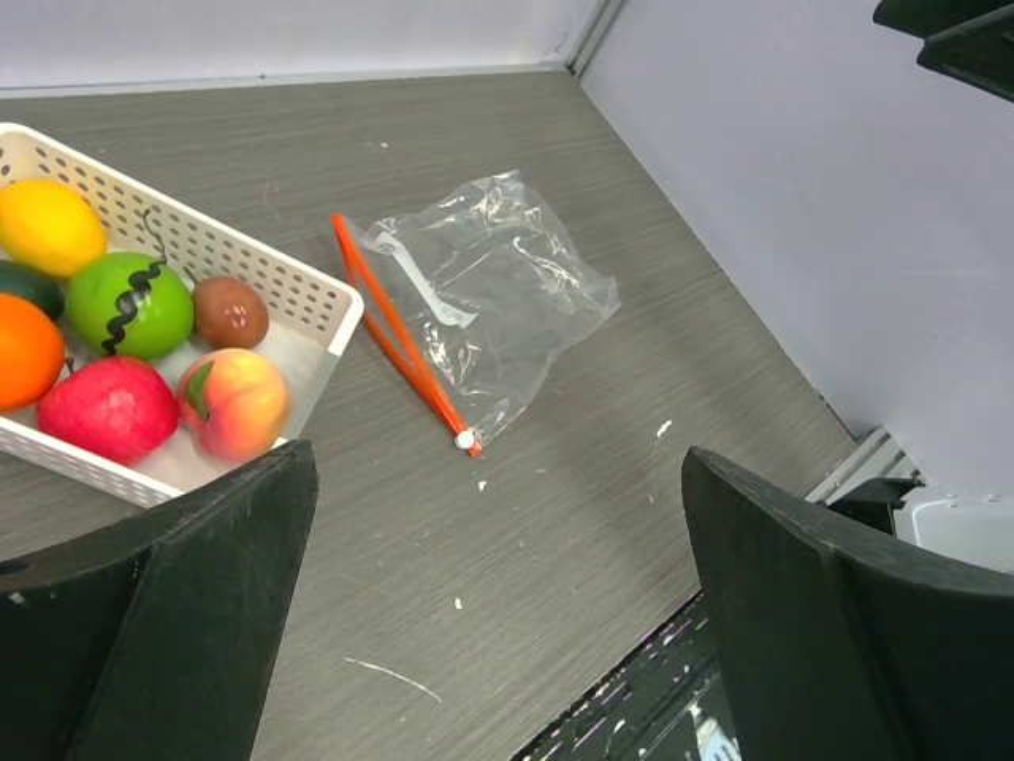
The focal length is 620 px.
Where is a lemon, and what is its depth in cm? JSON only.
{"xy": [51, 230], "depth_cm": 45.0}
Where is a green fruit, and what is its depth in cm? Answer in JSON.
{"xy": [129, 302], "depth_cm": 42.3}
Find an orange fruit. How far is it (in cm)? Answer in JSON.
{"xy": [29, 340], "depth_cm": 38.6}
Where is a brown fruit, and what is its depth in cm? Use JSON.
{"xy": [230, 313], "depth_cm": 48.4}
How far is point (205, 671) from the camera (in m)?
0.093
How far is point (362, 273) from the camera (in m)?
0.574
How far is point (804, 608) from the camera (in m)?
0.088
